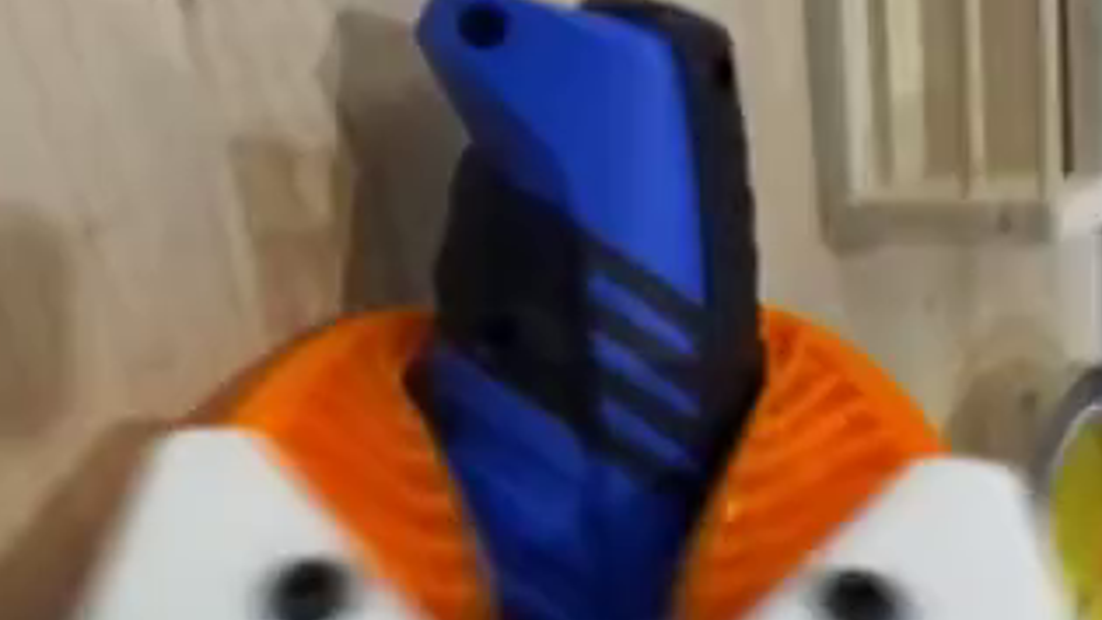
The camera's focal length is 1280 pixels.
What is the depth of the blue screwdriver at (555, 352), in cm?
17.5
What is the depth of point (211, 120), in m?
0.177
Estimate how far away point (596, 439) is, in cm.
16.9
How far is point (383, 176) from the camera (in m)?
0.199
